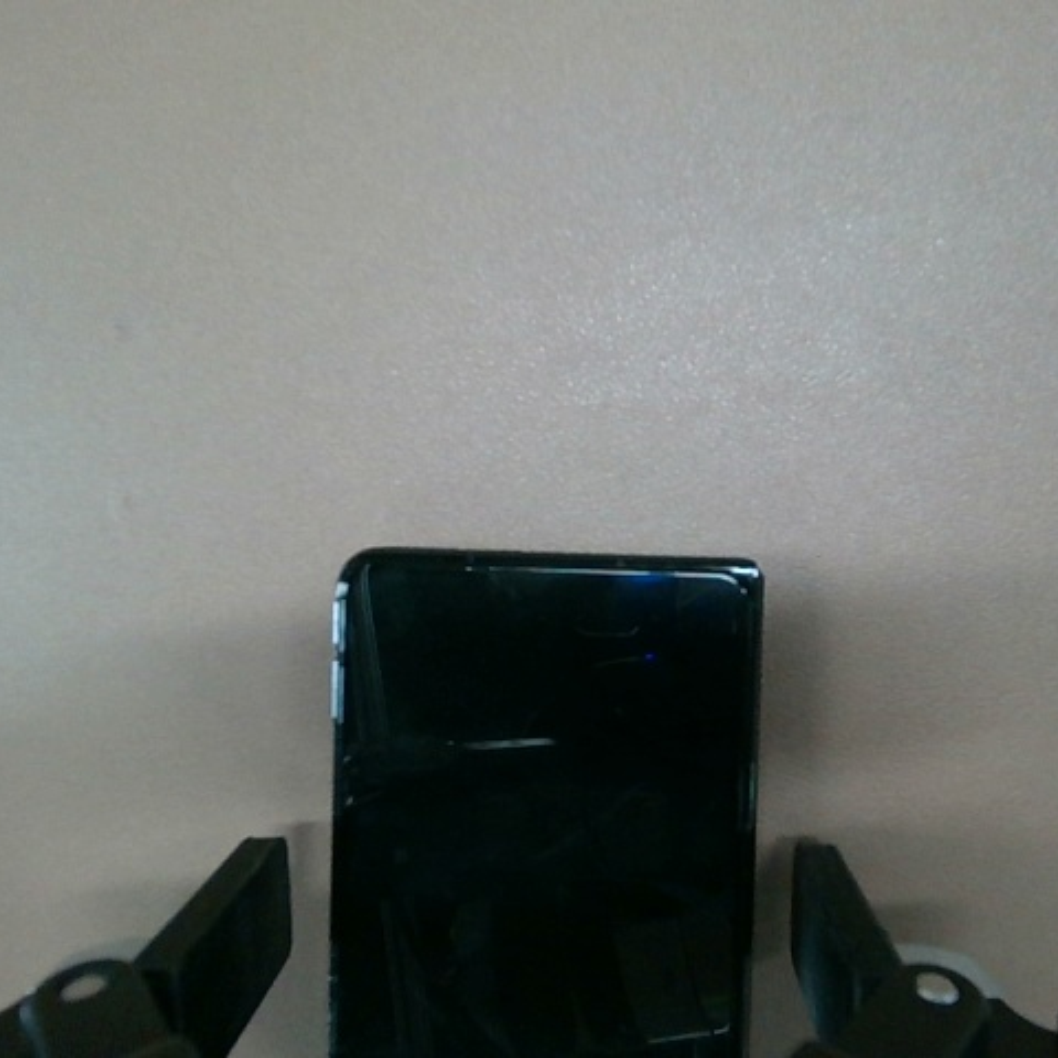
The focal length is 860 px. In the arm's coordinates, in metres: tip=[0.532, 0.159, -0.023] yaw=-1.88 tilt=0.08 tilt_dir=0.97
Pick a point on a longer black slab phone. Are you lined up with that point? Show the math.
Longer black slab phone: pixel (543, 761)
Spot straight below the gripper: (544, 861)
Gap right in the image: about 0.004 m
Gap up in the image: about 0.027 m
Image right, in the arm's axes = (cos(yaw), sin(yaw)) = (cos(-1.88), sin(-1.88)) = (-0.304, -0.953)
Image up, in the arm's axes = (-sin(yaw), cos(yaw)) = (0.953, -0.304)
Move = gap right * image right + gap up * image up = 0.004 * (-0.304, -0.953) + 0.027 * (0.953, -0.304) = (0.025, -0.012) m
New position = tip + move = (0.532, 0.159) + (0.025, -0.012) = (0.557, 0.147) m
Distance to move = sqrt(0.025^2 + (-0.012)^2) = 0.028 m
Lined up (within 0.02 m)? 0.028 >= 0.02, so no
